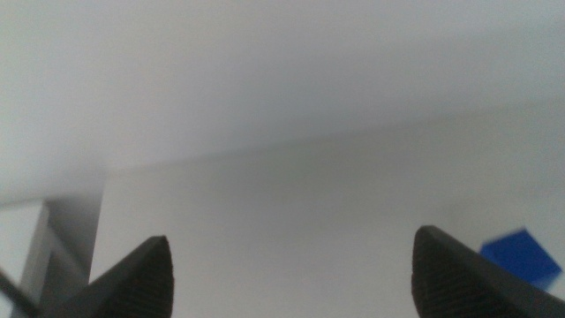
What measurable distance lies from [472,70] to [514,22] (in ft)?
0.296

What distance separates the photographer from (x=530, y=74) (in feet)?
2.271

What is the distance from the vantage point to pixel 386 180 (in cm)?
64.9

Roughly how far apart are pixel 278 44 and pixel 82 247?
0.593 metres

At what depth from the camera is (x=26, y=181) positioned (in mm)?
691

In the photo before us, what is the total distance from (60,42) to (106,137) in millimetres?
170

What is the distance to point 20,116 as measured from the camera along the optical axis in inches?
23.60

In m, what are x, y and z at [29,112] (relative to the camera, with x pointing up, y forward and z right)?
(0.072, 0.597, -0.383)

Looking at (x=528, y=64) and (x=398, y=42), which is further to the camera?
(x=528, y=64)

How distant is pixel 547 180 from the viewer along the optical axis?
61.6cm

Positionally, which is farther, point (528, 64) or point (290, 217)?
point (528, 64)

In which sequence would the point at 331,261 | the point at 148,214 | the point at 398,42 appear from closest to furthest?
the point at 331,261 → the point at 398,42 → the point at 148,214

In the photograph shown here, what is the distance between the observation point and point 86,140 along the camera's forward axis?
650mm

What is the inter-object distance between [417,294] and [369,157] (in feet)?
1.916

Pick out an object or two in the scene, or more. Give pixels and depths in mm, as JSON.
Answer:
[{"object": "blue cube", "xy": [521, 257], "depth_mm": 383}]

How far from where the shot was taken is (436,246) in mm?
101

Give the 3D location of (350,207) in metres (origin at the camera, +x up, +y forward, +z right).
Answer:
(-0.071, 0.618, 0.098)

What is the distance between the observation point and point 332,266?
1.807 ft
